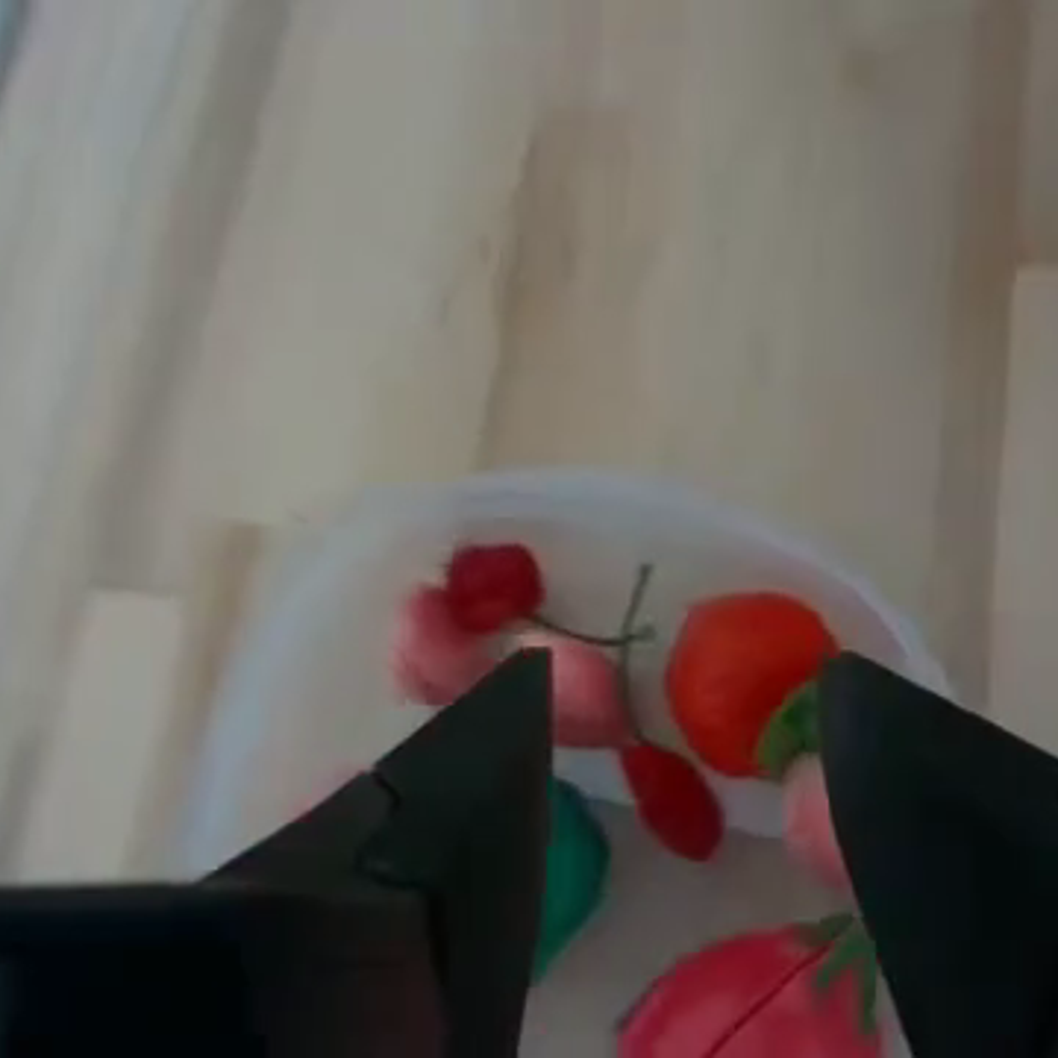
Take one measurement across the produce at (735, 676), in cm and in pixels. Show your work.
True size: about 3.8 cm
Opposite edges: (691, 747), (786, 594)
Size in the image = sqrt((786 - 691)^2 + (747 - 594)^2) = 180 px
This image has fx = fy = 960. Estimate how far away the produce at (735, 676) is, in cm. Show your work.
Depth = focal length * true size / size in the image = 960 * 3.8 / 180 = 20.3 cm
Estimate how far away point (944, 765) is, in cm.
7.7
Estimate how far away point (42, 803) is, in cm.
29.5
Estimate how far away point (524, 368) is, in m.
0.28
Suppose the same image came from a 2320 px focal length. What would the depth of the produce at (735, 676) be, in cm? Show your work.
Depth = focal length * true size / size in the image = 2320 * 3.8 / 180 = 49.0 cm
